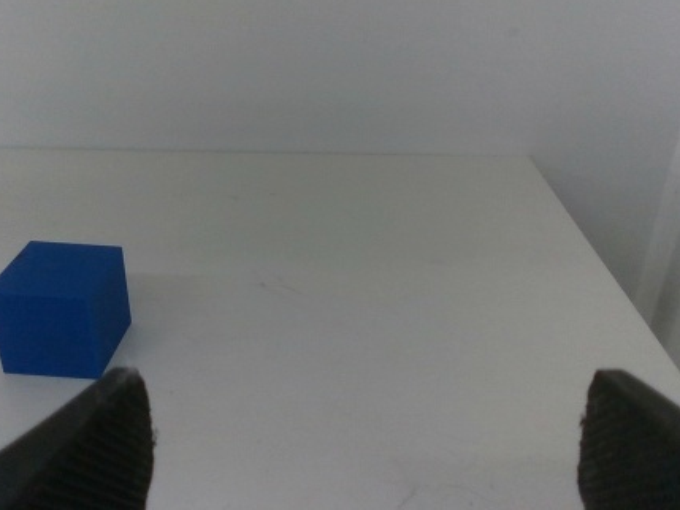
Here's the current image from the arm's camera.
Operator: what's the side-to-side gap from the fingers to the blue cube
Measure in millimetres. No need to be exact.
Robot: left 140mm
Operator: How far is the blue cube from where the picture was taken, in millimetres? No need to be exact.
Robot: 349mm
